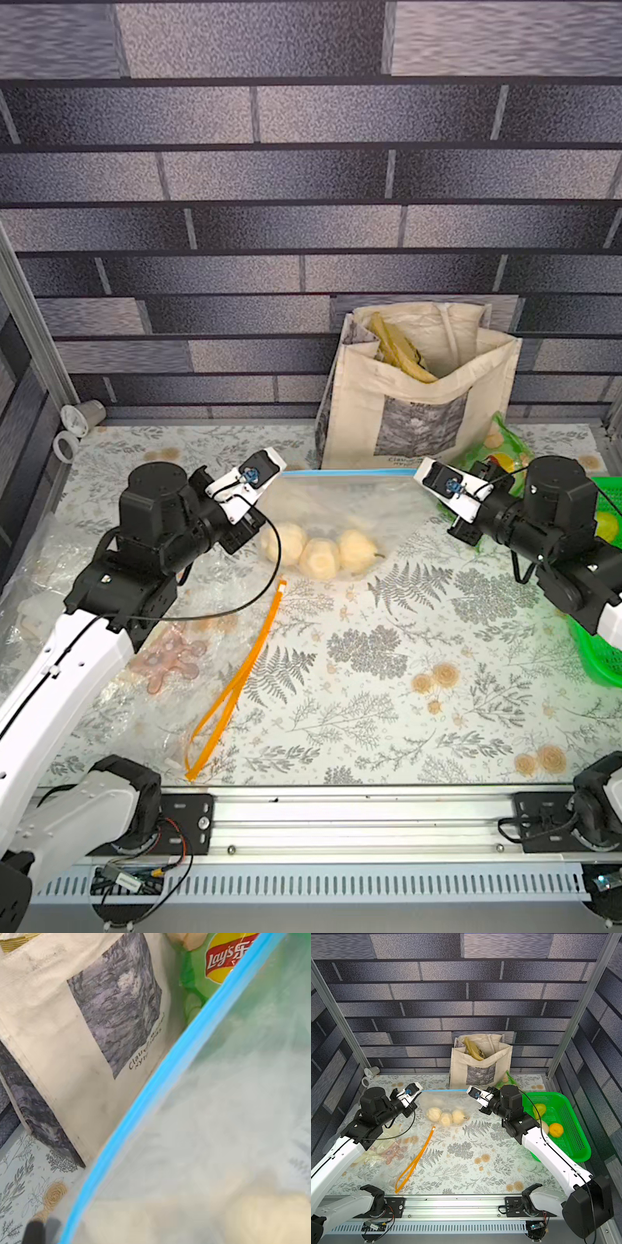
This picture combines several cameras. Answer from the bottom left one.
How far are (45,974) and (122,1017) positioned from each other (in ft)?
0.392

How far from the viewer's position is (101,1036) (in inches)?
16.24

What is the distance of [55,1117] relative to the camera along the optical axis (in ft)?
1.356

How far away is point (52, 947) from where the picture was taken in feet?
1.013

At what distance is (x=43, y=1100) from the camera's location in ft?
1.301

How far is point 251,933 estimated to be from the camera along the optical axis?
1.544 feet

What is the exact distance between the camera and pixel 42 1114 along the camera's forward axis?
0.463 meters

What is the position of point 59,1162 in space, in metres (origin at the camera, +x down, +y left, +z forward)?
(0.106, 0.144, 0.511)

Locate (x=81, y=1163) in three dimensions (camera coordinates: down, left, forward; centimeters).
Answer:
(10.0, 10.6, 48.7)

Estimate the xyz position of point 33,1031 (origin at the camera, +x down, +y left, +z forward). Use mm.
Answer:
(-57, 131, 350)

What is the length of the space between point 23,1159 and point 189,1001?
1.126 feet

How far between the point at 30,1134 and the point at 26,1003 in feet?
0.935

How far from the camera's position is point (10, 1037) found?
336mm

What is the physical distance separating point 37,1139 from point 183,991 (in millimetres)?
317

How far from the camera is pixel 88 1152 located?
1.516ft

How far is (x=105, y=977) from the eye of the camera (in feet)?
1.207
